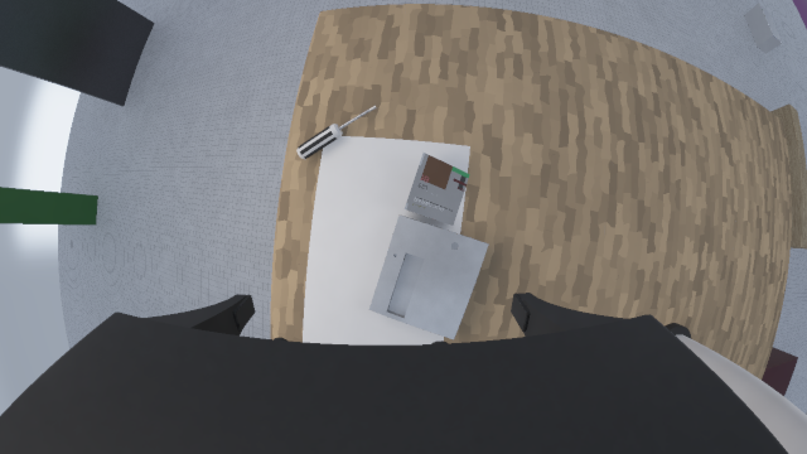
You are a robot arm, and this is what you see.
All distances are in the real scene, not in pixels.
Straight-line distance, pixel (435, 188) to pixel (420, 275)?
10.8 centimeters
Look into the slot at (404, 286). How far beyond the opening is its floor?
0.9 centimeters
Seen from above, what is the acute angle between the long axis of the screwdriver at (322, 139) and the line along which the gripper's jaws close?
27 deg
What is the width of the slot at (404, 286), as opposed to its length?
2.4 centimeters
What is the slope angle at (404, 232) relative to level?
0 deg
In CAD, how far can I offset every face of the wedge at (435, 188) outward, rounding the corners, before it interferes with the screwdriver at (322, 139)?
10.1 centimeters
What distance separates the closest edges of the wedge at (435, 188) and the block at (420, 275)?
0.7 centimeters
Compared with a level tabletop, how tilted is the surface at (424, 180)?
37 deg
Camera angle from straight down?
10 deg
